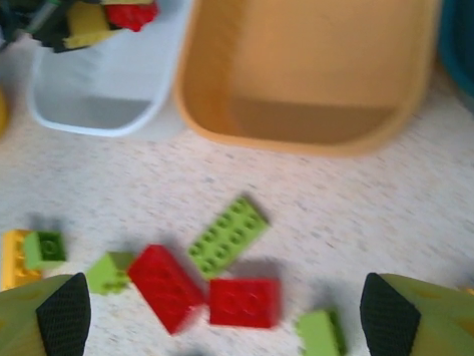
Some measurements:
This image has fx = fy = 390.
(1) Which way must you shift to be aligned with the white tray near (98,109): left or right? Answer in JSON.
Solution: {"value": "left"}
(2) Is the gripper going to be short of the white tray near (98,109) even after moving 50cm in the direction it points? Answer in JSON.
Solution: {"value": false}
